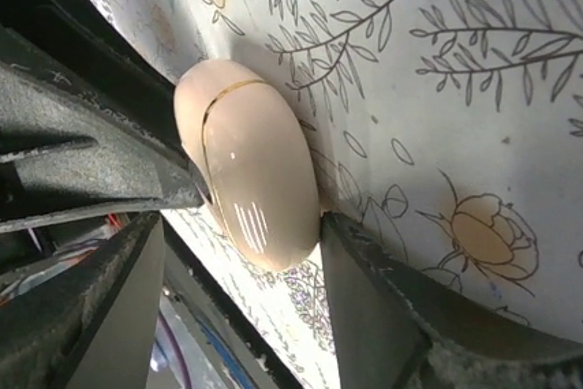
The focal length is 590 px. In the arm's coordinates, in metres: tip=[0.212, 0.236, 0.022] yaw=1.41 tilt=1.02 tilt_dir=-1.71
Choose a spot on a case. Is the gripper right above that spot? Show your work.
Case: at (251, 169)
Where the gripper would land: (242, 221)
Error right in the image ≈ -0.001 m
Error up in the image ≈ 0.018 m
Image right, in the arm's axes = (cos(yaw), sin(yaw)) = (cos(1.41), sin(1.41)) = (0.160, 0.987)
Image up, in the arm's axes = (-sin(yaw), cos(yaw)) = (-0.987, 0.160)
Move = error right × image right + error up × image up = -0.001 × (0.160, 0.987) + 0.018 × (-0.987, 0.160) = (-0.018, 0.002) m
Goal = tip + move = (0.212, 0.236) + (-0.018, 0.002) = (0.194, 0.238) m
Distance to move = √((-0.018)² + 0.002²) = 0.018 m
Lined up (within 0.02 m)? 0.018 < 0.02, so yes
